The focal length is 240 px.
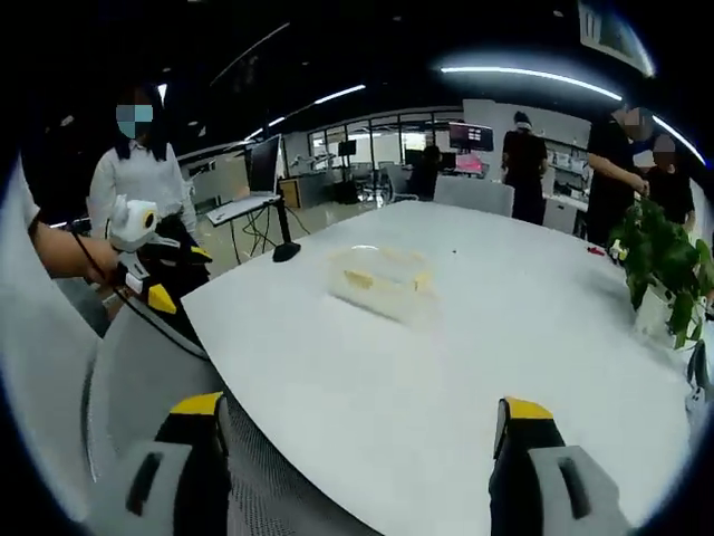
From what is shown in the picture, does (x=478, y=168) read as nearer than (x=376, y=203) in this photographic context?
Yes

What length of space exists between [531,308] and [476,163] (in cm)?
298.3

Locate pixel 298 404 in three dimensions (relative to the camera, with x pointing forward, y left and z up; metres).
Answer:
(0.257, 0.074, -0.147)

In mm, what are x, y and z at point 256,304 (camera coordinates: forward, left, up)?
(460, 215, -40)

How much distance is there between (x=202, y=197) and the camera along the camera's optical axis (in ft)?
14.20

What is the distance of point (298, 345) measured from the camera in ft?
1.15

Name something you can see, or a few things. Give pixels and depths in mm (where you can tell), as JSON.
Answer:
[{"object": "black stand", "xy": [287, 245], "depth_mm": 690}, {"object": "mesh chair", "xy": [145, 369]}, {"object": "container", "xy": [385, 278]}]

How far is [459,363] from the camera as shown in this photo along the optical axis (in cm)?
28.7

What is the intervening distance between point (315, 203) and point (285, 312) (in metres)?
4.93

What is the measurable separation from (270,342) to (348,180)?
499.8cm

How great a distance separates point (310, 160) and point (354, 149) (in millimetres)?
1259

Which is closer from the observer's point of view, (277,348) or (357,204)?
(277,348)

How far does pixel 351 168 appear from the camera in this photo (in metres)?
4.88

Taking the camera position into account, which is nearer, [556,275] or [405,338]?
[405,338]

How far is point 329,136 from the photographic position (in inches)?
190.99

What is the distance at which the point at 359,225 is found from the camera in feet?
2.82

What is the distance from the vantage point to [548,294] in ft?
1.26

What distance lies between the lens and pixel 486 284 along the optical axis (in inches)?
17.47
